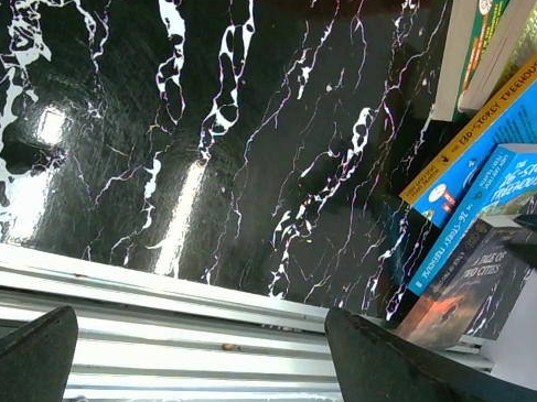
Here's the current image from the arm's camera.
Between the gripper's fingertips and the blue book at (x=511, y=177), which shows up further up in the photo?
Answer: the blue book at (x=511, y=177)
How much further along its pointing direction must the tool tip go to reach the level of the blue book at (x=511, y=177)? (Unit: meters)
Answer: 0.270 meters
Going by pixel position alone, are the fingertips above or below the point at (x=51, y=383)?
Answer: above
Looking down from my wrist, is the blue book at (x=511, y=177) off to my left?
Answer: no
